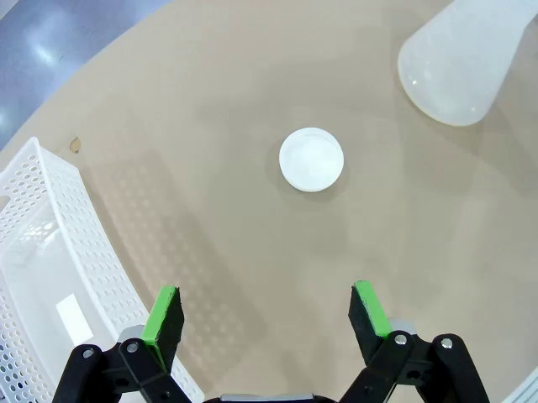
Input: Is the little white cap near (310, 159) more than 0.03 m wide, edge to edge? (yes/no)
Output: Yes
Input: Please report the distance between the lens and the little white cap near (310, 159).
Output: About 24.8 cm from the camera.
